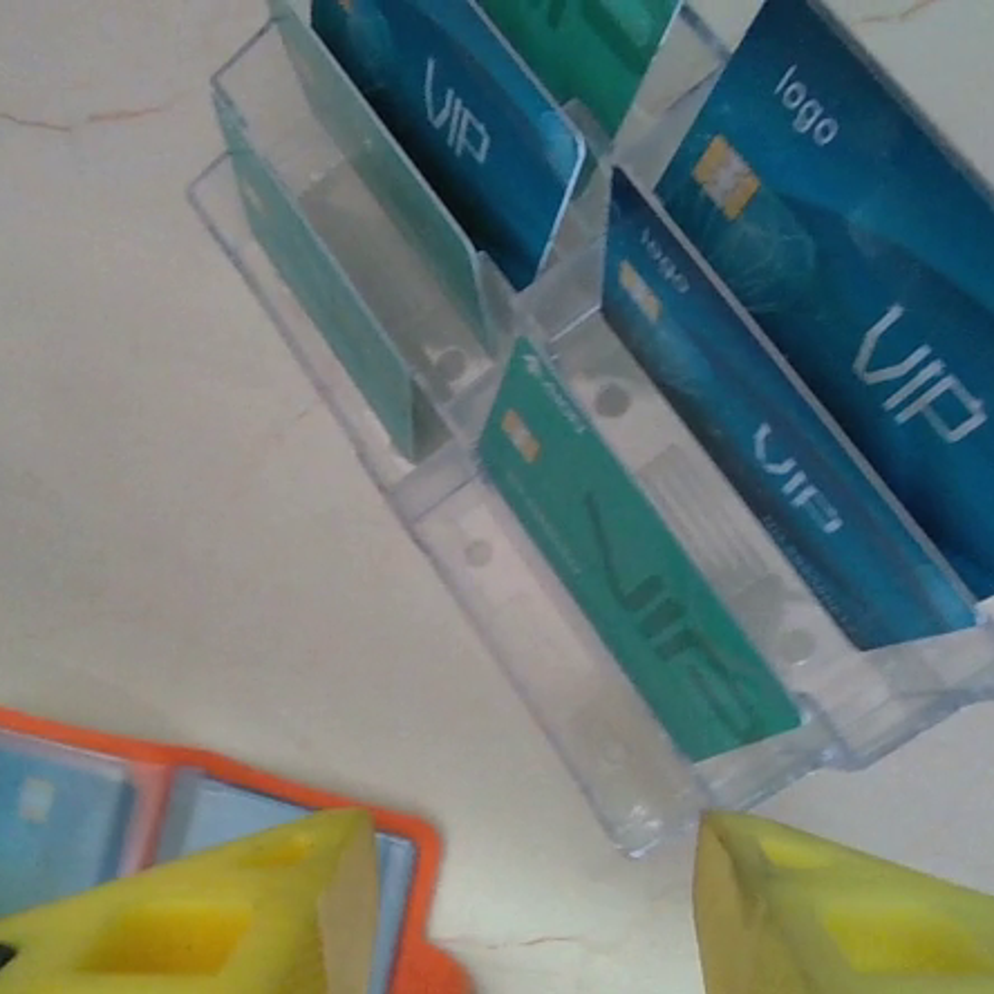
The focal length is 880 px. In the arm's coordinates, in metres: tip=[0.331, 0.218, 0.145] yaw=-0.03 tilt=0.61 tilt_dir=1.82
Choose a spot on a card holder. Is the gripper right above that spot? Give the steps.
Card holder: pixel (428, 986)
Going straight down, the gripper lands at: (632, 731)
Offset right in the picture ≈ -0.053 m
Offset up in the picture ≈ -0.065 m
Picture right, in the arm's axes = (cos(yaw), sin(yaw)) = (cos(-0.03), sin(-0.03)) = (1.000, -0.030)
Picture up, in the arm's axes = (-sin(yaw), cos(yaw)) = (0.030, 1.000)
Move = offset right · picture right + offset up · picture up = -0.053 · (1.000, -0.030) + (-0.065) · (0.030, 1.000) = (-0.055, -0.063) m
New position = tip + move = (0.331, 0.218) + (-0.055, -0.063) = (0.276, 0.155) m
Length of the move = √((-0.055)² + (-0.063)²) = 0.084 m
Lined up (within 0.02 m)? 0.084 ≥ 0.02, so no
